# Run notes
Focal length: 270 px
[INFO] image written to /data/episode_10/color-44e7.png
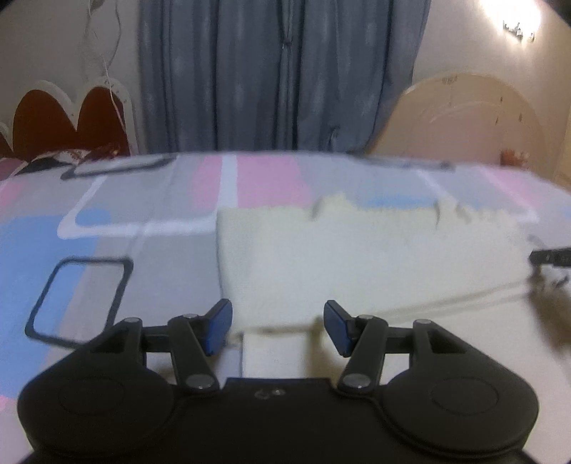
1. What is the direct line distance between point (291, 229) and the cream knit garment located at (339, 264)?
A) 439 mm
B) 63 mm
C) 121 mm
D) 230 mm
B) 63 mm
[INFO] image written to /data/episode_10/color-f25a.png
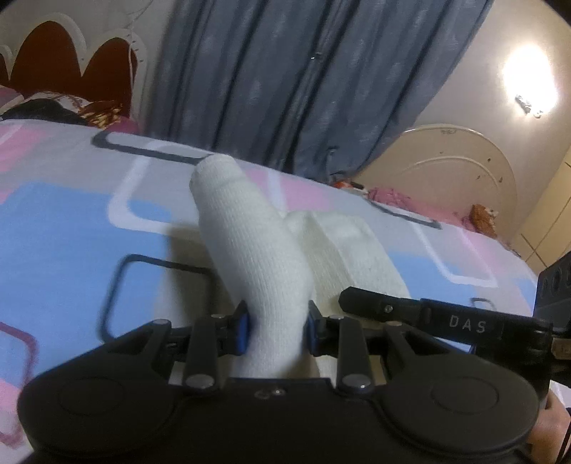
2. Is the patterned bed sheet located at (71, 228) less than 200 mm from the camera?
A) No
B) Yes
A) No
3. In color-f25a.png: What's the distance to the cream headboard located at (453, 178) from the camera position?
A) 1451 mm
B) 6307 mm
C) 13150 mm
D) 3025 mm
A) 1451 mm
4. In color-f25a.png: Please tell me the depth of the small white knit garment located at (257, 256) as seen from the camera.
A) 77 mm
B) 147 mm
B) 147 mm
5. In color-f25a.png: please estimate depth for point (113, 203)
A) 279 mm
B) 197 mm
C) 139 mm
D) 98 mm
A) 279 mm
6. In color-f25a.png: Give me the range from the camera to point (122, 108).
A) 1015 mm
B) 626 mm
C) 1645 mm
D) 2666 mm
A) 1015 mm
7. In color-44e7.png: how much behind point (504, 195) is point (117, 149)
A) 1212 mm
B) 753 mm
B) 753 mm
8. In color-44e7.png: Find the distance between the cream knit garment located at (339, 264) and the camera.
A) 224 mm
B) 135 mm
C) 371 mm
A) 224 mm
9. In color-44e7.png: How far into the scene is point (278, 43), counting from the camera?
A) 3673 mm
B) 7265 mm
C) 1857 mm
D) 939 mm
D) 939 mm
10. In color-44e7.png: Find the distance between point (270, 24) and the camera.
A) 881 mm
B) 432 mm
A) 881 mm
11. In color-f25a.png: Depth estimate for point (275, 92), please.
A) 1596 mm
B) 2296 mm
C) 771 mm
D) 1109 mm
D) 1109 mm
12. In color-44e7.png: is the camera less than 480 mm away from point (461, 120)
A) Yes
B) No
B) No
